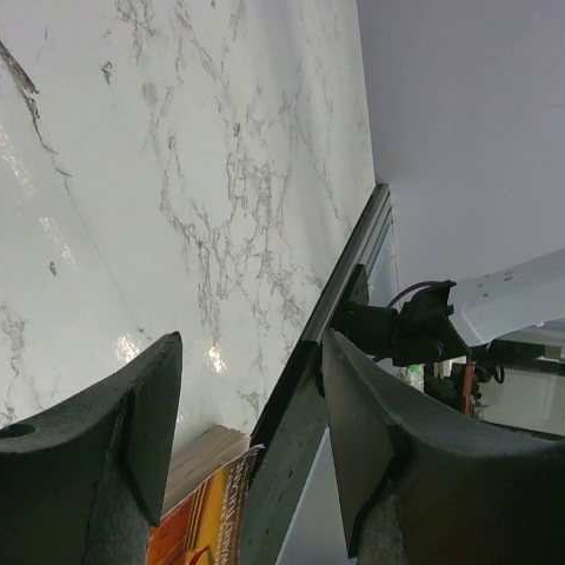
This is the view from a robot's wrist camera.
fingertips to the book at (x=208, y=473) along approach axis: 0.01 metres
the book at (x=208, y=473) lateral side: Left
